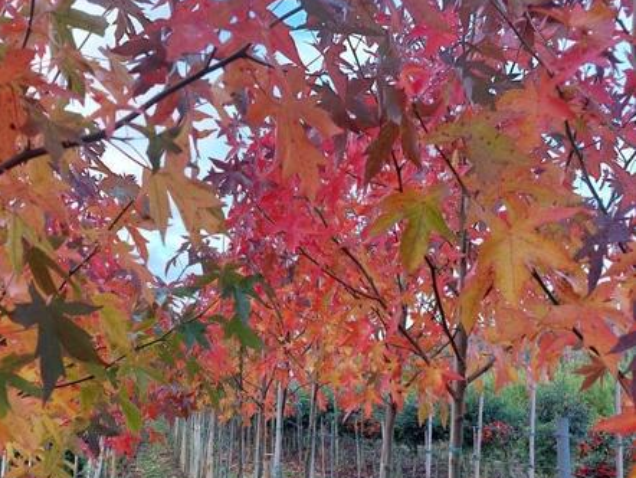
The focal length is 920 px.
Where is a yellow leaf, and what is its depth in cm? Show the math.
Pixel: (415, 222)
Endpoints: (410, 190), (416, 268)
Span in the image = √((416 − 410)² + (268 − 190)²) = 78 px
Real span ≈ 12.2 cm
Depth = focal length × real span / span in the image = 920 × 12.2 / 78 = 143.9 cm
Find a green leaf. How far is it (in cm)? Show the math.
Pixel: (55, 334)
Endpoints: (32, 284), (64, 373)
Span in the image = √((64 − 32)² + (373 − 284)²) = 95 px
Real span ≈ 13.4 cm
Depth = focal length × real span / span in the image = 920 × 13.4 / 95 = 129.8 cm
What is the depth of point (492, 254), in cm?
142.0
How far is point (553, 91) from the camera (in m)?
1.485
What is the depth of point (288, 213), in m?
2.048
